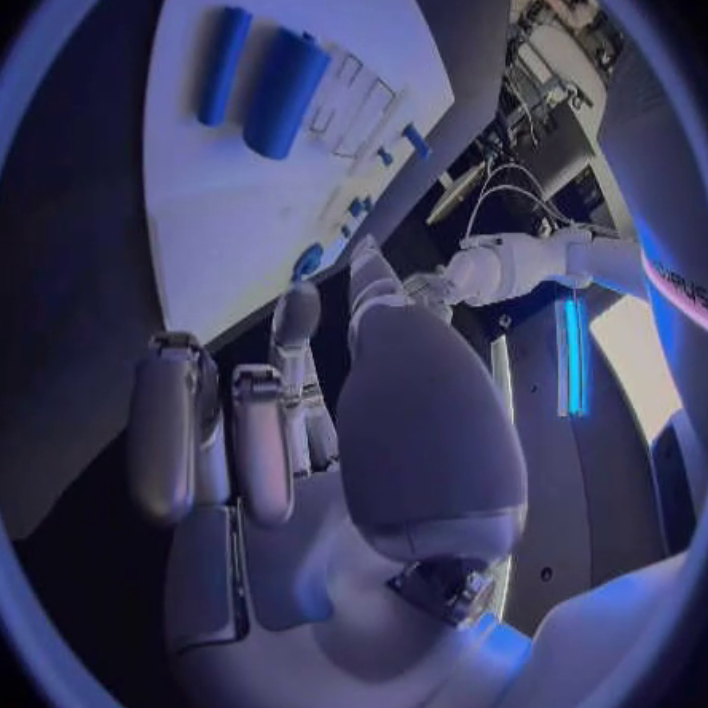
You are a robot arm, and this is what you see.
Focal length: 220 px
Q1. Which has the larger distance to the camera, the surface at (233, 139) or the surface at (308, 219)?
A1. the surface at (308, 219)

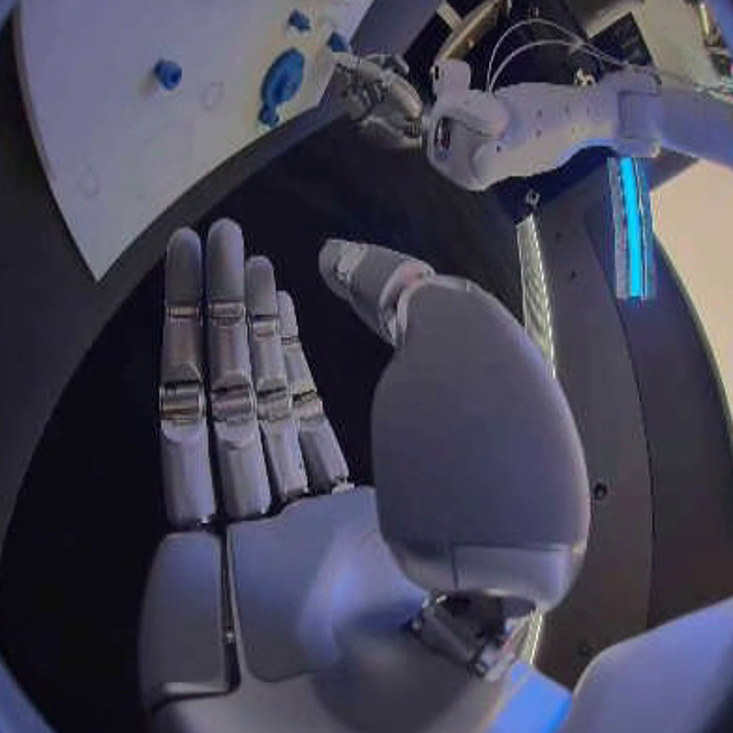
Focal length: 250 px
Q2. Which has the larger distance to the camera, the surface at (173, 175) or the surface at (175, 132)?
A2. the surface at (173, 175)

